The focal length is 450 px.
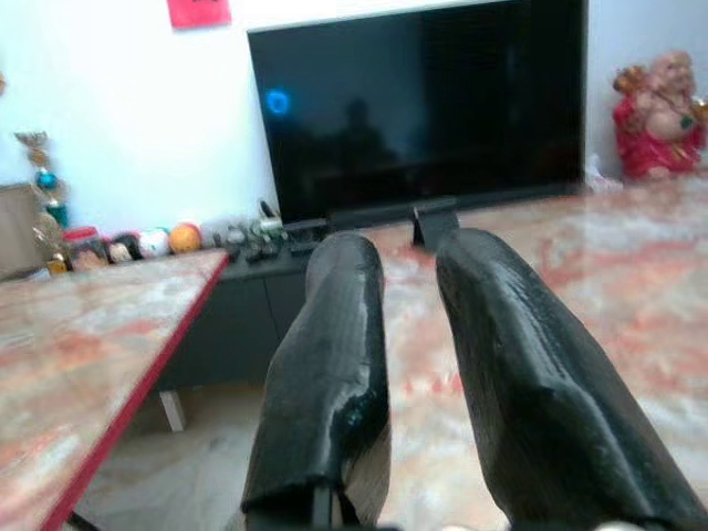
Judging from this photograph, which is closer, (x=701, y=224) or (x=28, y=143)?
(x=701, y=224)

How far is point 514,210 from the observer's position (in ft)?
2.882

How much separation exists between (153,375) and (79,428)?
4.22 inches

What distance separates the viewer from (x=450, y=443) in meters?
0.306

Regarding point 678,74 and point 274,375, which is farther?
point 678,74

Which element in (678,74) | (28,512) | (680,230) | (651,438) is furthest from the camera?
(678,74)

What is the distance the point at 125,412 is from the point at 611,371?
17.95 inches

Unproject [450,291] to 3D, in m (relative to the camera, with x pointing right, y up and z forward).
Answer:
(0.020, -0.006, 0.090)

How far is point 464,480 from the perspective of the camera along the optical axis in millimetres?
274

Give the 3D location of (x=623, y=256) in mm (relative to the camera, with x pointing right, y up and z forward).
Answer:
(350, 9, 572)

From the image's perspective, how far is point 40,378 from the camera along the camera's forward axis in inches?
19.47

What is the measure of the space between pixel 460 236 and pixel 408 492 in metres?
0.229

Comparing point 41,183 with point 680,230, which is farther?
point 41,183

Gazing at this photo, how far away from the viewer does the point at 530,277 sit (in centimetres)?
7.5

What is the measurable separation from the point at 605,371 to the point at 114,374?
1.695 ft

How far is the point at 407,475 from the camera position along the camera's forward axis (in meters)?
0.284

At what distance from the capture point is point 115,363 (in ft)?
1.651

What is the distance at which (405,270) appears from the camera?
651mm

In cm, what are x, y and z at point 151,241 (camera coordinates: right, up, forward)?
(-68.7, 7.3, 152.5)

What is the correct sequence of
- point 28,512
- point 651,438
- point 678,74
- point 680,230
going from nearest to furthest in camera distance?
point 651,438 < point 28,512 < point 680,230 < point 678,74

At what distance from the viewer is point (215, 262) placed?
0.852 meters

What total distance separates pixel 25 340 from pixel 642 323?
2.431ft

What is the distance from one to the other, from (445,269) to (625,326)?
39.9 centimetres
